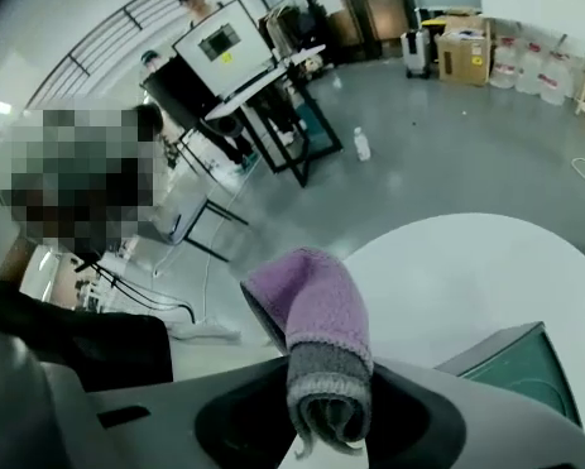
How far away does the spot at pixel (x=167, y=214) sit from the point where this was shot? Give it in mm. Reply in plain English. From the lens, the spot at pixel (x=167, y=214) is about 2800 millimetres away.
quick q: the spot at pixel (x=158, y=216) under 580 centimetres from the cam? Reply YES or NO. YES.
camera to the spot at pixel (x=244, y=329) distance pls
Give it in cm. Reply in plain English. The camera sees the spot at pixel (x=244, y=329) at a depth of 112.5 centimetres.
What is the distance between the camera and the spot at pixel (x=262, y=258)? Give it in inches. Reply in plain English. The spot at pixel (x=262, y=258) has a depth from the camera of 52.6 inches.
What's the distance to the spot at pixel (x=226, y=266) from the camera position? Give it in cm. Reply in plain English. The depth of the spot at pixel (x=226, y=266) is 153.2 centimetres.
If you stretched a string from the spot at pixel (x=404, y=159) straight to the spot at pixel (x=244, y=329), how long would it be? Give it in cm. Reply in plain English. The real-world distance between the spot at pixel (x=404, y=159) and the spot at pixel (x=244, y=329) is approximately 151.5 centimetres.
